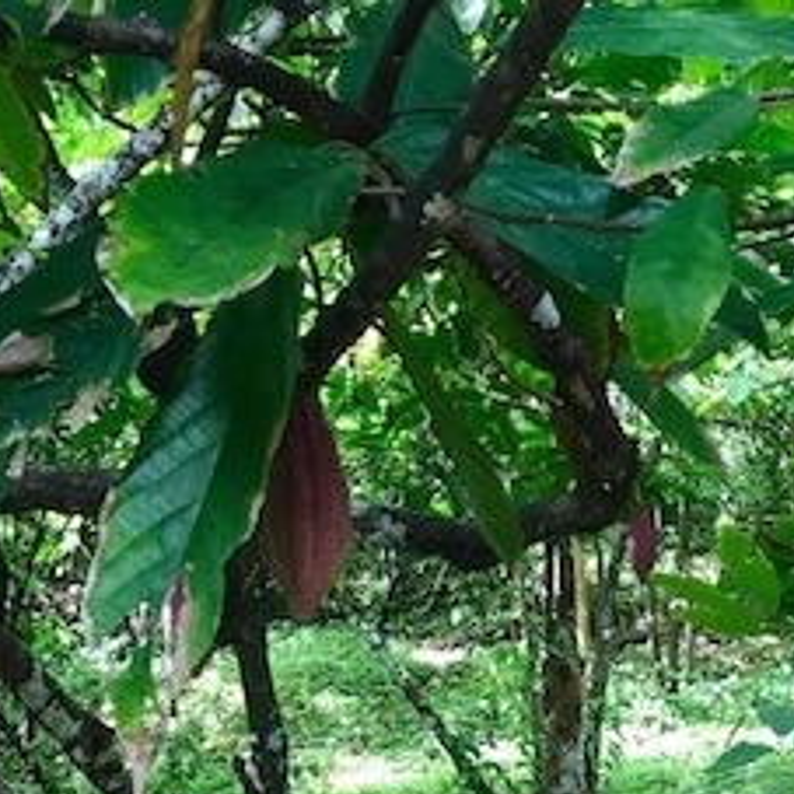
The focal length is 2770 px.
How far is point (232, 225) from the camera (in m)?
1.719
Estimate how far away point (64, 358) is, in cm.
194.7
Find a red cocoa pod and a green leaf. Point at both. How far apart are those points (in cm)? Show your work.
Red cocoa pod: at (306, 508), depth: about 205.3 cm
Green leaf: at (201, 470), depth: about 183.0 cm
Difference across the image: about 7.3 cm
Depth difference = 205.3 - 183.0 = 22.3 cm
Distance = sqrt(difference across the image^2 + depth difference^2) = sqrt(7.3^2 + 22.3^2) = 23.5 cm
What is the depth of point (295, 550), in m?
2.056
